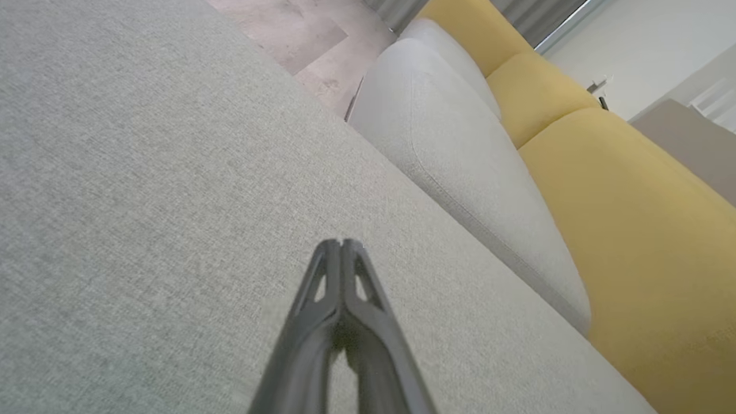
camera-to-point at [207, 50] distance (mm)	293
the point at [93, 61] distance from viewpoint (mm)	198
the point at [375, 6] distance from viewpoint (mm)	3334
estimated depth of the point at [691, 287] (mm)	743
